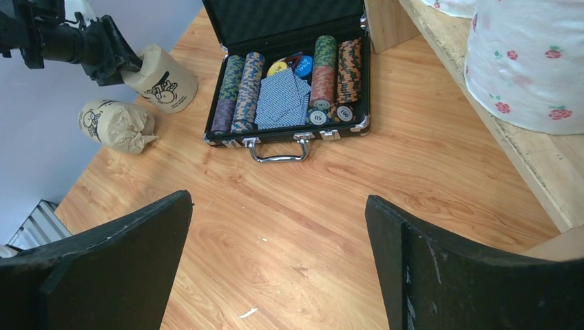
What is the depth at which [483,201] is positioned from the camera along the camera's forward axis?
37.0 cm

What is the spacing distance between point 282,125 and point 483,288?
18.02 inches

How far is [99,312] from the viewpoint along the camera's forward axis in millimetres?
78

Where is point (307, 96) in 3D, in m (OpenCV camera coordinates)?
(0.032, -0.115, 0.510)

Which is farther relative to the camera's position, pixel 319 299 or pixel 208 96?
pixel 208 96

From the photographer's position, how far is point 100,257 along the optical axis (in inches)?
3.09

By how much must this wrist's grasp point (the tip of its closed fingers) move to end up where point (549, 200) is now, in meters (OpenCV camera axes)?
(0.157, 0.004, 0.021)

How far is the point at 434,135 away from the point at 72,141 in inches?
31.74

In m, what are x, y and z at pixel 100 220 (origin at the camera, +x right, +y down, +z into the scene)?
(-0.395, 0.120, 0.615)

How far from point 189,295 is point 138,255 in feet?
1.402

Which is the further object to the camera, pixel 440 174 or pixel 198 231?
pixel 198 231

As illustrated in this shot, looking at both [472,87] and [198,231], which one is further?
[198,231]

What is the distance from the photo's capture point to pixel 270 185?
49.4 cm

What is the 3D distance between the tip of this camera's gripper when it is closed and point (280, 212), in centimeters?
32.5

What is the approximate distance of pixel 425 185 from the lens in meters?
0.404

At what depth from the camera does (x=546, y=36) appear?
134 mm

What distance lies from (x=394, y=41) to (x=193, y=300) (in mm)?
541

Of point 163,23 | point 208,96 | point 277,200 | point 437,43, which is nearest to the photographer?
point 437,43

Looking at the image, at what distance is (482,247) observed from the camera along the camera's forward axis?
0.081 meters

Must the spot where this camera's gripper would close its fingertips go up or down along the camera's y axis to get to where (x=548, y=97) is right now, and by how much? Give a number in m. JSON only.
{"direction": "up", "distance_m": 0.054}

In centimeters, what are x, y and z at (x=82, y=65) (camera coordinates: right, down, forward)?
(-37.7, -17.9, 53.6)

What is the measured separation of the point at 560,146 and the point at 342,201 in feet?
0.926

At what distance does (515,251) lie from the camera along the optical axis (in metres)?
0.338

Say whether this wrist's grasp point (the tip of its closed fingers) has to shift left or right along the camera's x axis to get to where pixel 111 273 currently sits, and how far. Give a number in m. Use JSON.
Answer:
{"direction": "left", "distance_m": 0.045}

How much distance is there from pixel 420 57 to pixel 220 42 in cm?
38.9

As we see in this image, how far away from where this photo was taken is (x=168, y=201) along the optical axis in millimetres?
126

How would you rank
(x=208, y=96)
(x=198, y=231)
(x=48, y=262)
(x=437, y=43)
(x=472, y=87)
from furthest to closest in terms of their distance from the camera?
(x=208, y=96) > (x=198, y=231) > (x=437, y=43) > (x=472, y=87) > (x=48, y=262)
